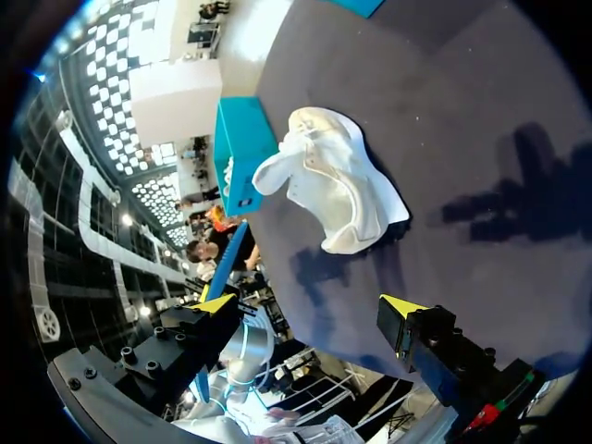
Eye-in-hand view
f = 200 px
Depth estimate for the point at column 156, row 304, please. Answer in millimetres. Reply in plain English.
It's 4779 millimetres away.
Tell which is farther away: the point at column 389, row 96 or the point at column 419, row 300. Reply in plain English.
The point at column 419, row 300 is more distant.
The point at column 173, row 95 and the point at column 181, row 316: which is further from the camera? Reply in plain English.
I think the point at column 173, row 95.
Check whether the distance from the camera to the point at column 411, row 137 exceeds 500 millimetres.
No.
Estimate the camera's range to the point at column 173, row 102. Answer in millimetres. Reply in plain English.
That's 3394 millimetres.
